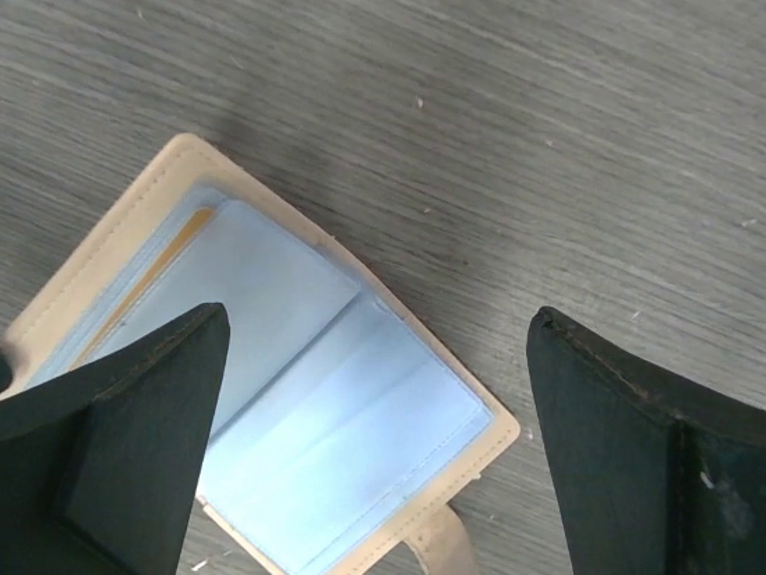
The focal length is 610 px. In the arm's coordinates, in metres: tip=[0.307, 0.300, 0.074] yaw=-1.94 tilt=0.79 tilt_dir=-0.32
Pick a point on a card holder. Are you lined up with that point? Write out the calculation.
Card holder: pixel (360, 427)
Going straight down, the gripper lands at: (381, 289)
Gap right in the picture ~ -0.008 m
Gap up in the picture ~ -0.047 m
Picture right, in the arm's axes = (cos(yaw), sin(yaw)) = (cos(-1.94), sin(-1.94)) = (-0.361, -0.933)
Picture up, in the arm's axes = (-sin(yaw), cos(yaw)) = (0.933, -0.361)
Move = gap right * picture right + gap up * picture up = -0.008 * (-0.361, -0.933) + (-0.047) * (0.933, -0.361) = (-0.041, 0.024) m
Goal = tip + move = (0.307, 0.300) + (-0.041, 0.024) = (0.266, 0.324) m
Length of the move = sqrt((-0.041)**2 + 0.024**2) = 0.048 m
Lined up (within 0.02 m)? 0.048 >= 0.02, so no
